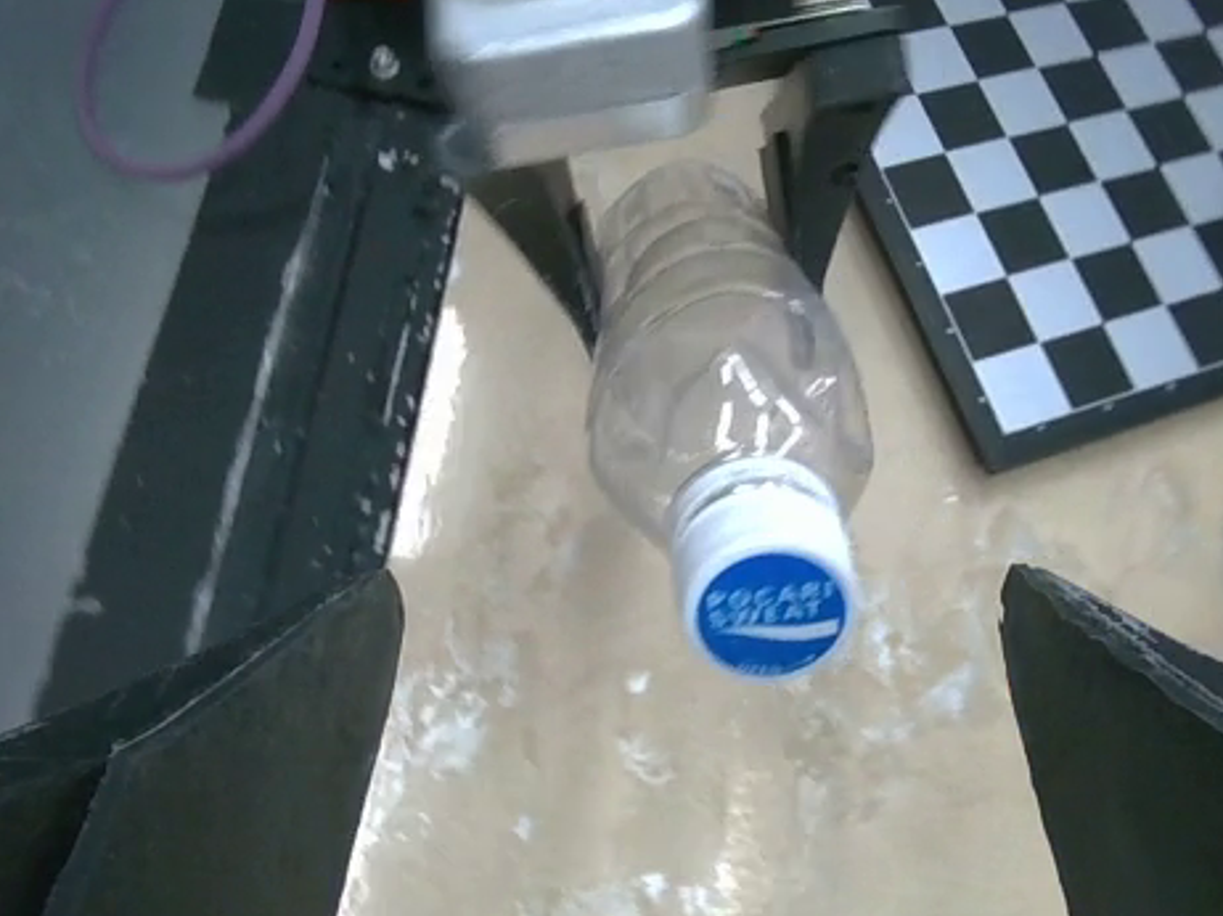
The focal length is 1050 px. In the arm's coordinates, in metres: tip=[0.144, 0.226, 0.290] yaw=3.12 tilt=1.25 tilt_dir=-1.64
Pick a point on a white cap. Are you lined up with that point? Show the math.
White cap: pixel (761, 551)
Going straight down, the gripper lands at: (686, 621)
Offset right in the image ≈ 0.011 m
Offset up in the image ≈ 0.009 m
Image right, in the arm's axes = (cos(yaw), sin(yaw)) = (cos(3.12), sin(3.12)) = (-1.000, 0.022)
Image up, in the arm's axes = (-sin(yaw), cos(yaw)) = (-0.022, -1.000)
Move = offset right × image right + offset up × image up = 0.011 × (-1.000, 0.022) + 0.009 × (-0.022, -1.000) = (-0.011, -0.009) m
New position = tip + move = (0.144, 0.226) + (-0.011, -0.009) = (0.133, 0.217) m
Length of the move = √((-0.011)² + (-0.009)²) = 0.014 m
Lined up (within 0.02 m)? 0.014 < 0.02, so yes
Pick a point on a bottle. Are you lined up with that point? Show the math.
Bottle: pixel (726, 401)
Going straight down, the gripper lands at: (686, 621)
Offset right in the image ≈ 0.009 m
Offset up in the image ≈ 0.044 m
Image right, in the arm's axes = (cos(yaw), sin(yaw)) = (cos(3.12), sin(3.12)) = (-1.000, 0.022)
Image up, in the arm's axes = (-sin(yaw), cos(yaw)) = (-0.022, -1.000)
Move = offset right × image right + offset up × image up = 0.009 × (-1.000, 0.022) + 0.044 × (-0.022, -1.000) = (-0.010, -0.044) m
New position = tip + move = (0.144, 0.226) + (-0.010, -0.044) = (0.134, 0.182) m
Length of the move = √((-0.010)² + (-0.044)²) = 0.045 m
Lined up (within 0.02 m)? 0.045 ≥ 0.02, so no
